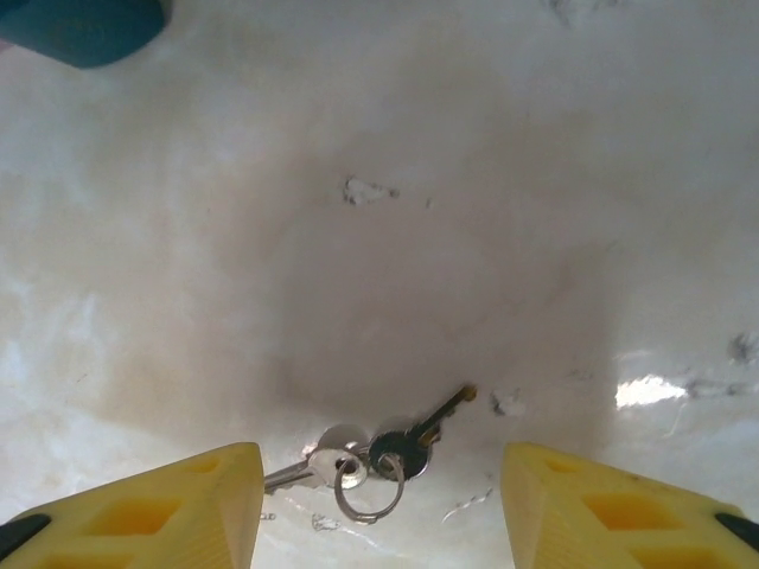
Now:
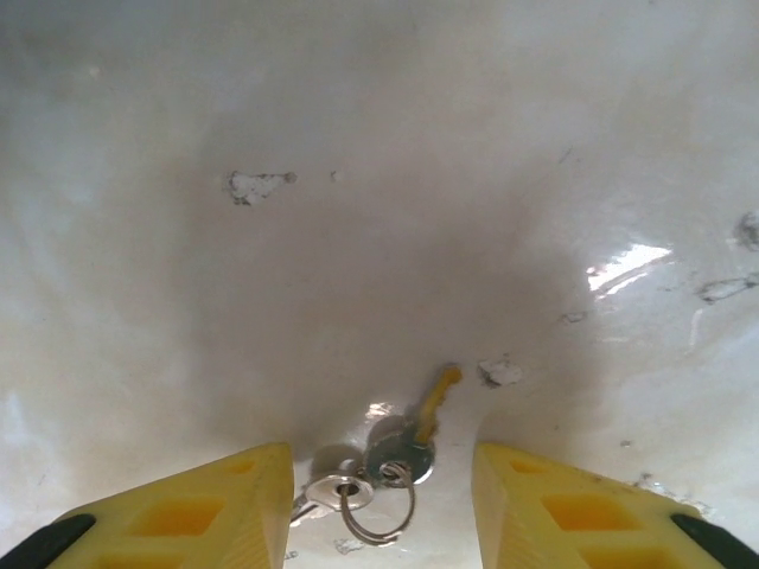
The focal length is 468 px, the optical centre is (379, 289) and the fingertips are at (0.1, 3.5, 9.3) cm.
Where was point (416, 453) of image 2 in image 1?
[415, 453]
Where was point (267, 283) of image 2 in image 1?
[345, 270]
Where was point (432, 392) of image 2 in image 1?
[445, 404]
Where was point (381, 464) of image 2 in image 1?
[381, 454]
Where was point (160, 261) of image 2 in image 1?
[266, 225]
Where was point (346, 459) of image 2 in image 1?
[353, 441]
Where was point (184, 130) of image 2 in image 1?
[328, 135]
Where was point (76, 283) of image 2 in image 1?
[189, 221]
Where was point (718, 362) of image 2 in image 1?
[690, 451]
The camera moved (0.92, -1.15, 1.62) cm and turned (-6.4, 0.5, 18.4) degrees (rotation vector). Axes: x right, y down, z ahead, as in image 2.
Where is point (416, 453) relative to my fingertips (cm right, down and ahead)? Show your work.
Same point in image 1: (415, 453)
Lens distortion: small
Corrected for the turn = (415, 453) rotated by (6.4, -0.5, -18.4) degrees = (450, 379)
Disparity in y = 379 - 453 = -74 px
Pixels from centre = 379 - 289 = 90 px
Depth = (focal length * move down - pixels from centre * move ahead) / disparity = (468 * (-1.15) - 90 * 1.62) / (-74) = (-538.2 - 145.8) / (-74) = -684 / (-74) = 9.2 cm
Right of the camera = (x - centre x) * depth / focal length = (416 - 379) * 9.2 / 468 = 0.7 cm
Down from the camera = (y - centre y) * depth / focal length = (453 - 289) * 9.2 / 468 = 3.2 cm
Offset = (right, down, depth) - fingertips = (0.7, 3.2, 9.2) - (0.1, 3.5, 9.3) = (0.6, -0.3, -0.1) cm
Would the fingertips close on that exact spot? yes
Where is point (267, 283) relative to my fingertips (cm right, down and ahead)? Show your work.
Same point in image 1: (345, 270)
Lens distortion: small
Corrected for the turn = (345, 270) rotated by (6.4, -0.5, -18.4) degrees = (328, 231)
Disparity in x = 328 - 267 = 61 px
Pixels from centre = 328 - 379 = -51 px
Depth = (focal length * move right - pixels from centre * move ahead) / disparity = (468 * 0.92 - (-51) * 1.62) / 61 = (430.56 - (-82.62)) / 61 = 513.18 / 61 = 8.4 cm
Right of the camera = (x - centre x) * depth / focal length = (267 - 379) * 8.4 / 468 = -2.0 cm
Down from the camera = (y - centre y) * depth / focal length = (283 - 289) * 8.4 / 468 = -0.1 cm
Offset = (right, down, depth) - fingertips = (-2.0, -0.1, 8.4) - (0.1, 3.5, 9.3) = (-2.1, -3.6, -0.9) cm
Would the fingertips close on that exact spot? no
